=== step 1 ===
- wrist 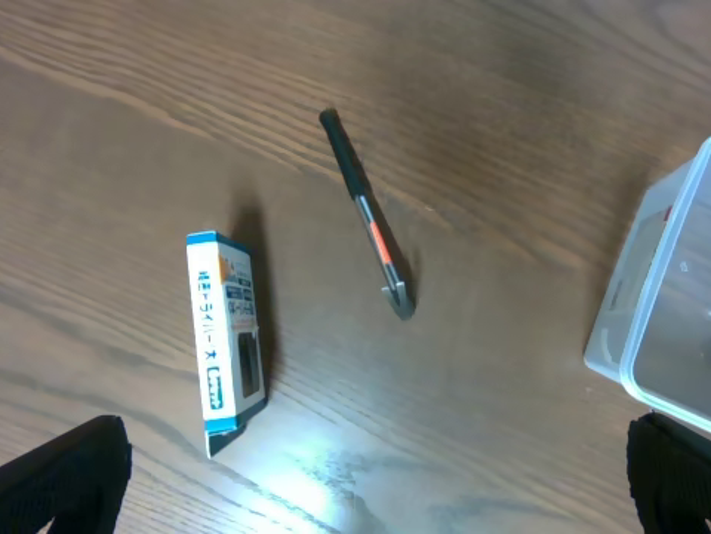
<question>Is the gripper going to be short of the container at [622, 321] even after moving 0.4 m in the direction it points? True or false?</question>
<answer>false</answer>
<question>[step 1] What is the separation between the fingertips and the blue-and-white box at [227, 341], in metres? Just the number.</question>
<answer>0.248</answer>
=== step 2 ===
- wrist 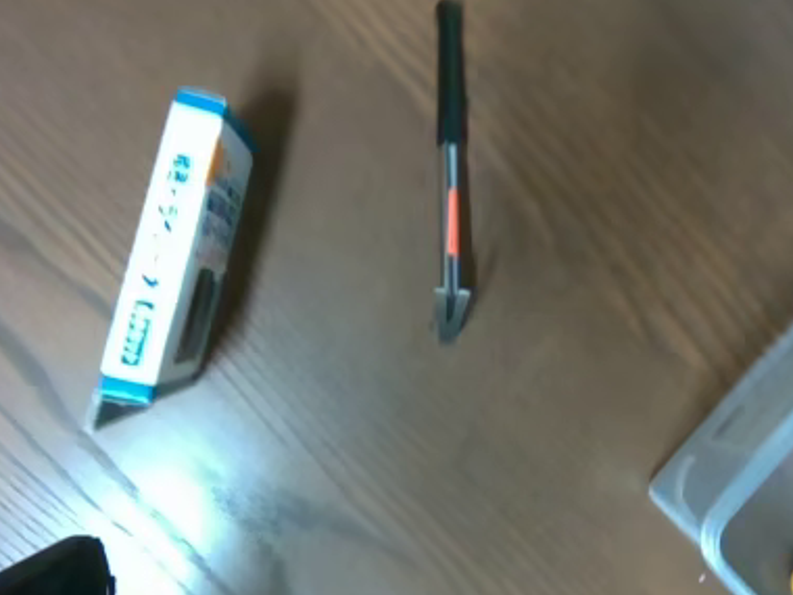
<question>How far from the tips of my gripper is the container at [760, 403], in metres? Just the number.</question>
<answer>0.294</answer>
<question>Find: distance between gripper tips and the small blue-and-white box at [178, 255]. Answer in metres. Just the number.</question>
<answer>0.236</answer>
